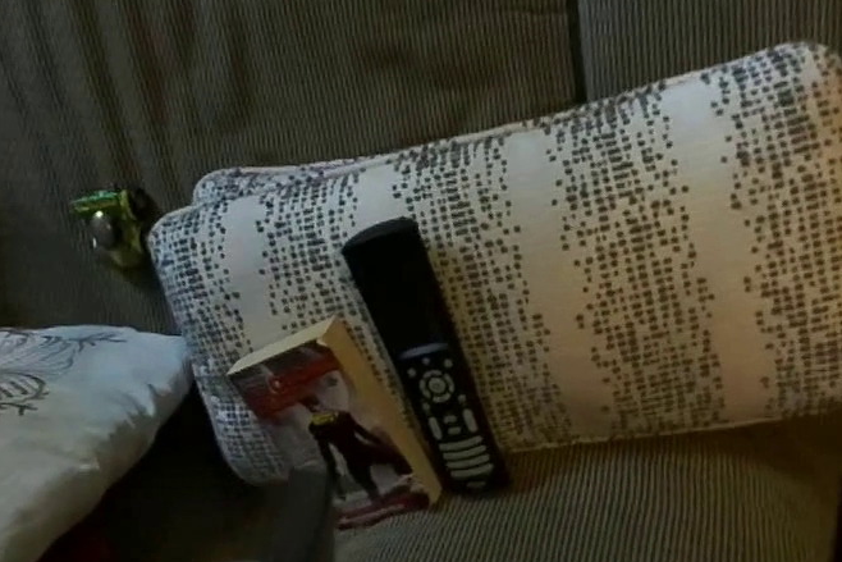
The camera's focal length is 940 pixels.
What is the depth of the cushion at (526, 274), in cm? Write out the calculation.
Physical span ≈ 25.4 cm
Endpoints: (494, 129), (564, 445)
Span in pixels = √((564 − 494)² + (445 − 129)²) = 324 px
Depth = focal length × physical span ÷ span in pixels = 940 × 25.4 ÷ 324 = 73.7 cm
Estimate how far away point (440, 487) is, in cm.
77.4
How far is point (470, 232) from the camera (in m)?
0.689
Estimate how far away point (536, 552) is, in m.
0.703
